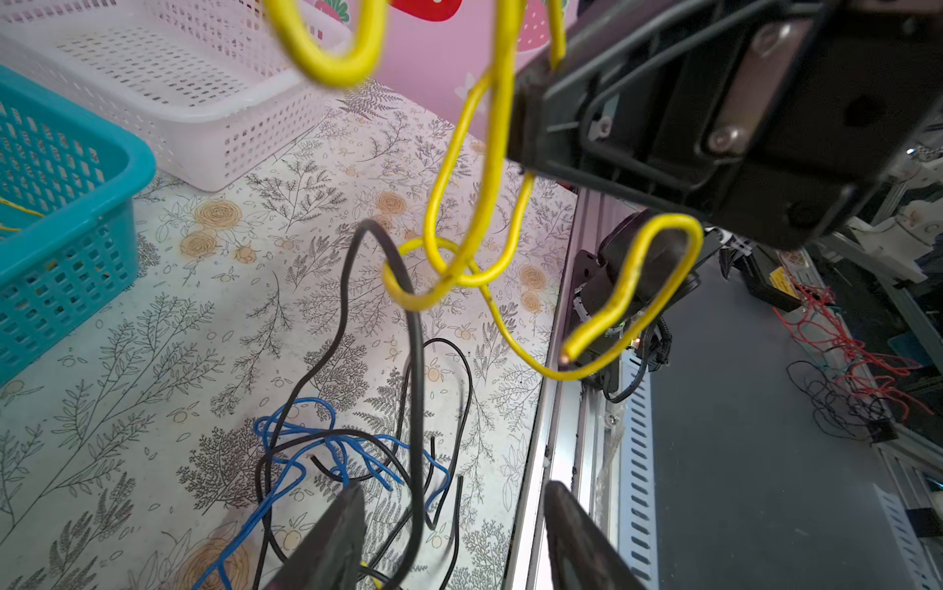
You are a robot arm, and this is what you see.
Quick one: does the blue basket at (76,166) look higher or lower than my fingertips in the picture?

higher

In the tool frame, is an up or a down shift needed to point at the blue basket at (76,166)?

up

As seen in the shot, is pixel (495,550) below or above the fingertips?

below

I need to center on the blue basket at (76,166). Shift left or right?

left

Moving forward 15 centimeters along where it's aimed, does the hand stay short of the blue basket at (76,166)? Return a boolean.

true

